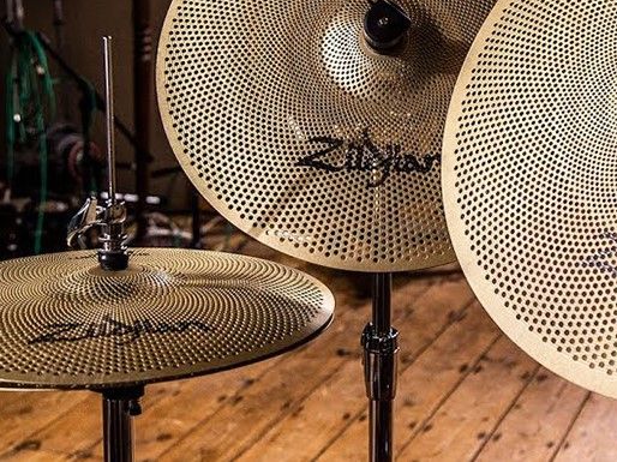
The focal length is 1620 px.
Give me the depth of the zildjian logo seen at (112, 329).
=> The camera is separated from the zildjian logo seen at (112, 329) by 1.29 metres.
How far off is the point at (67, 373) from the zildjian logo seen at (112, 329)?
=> The actual distance between the zildjian logo seen at (112, 329) and the point at (67, 373) is close to 0.07 metres.
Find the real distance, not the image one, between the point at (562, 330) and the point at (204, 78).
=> Going straight from the point at (562, 330) to the point at (204, 78) covers 0.52 metres.
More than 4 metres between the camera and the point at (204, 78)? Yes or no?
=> no
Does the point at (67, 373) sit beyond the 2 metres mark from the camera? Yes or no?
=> no
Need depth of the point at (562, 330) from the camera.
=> The depth of the point at (562, 330) is 1.14 metres.
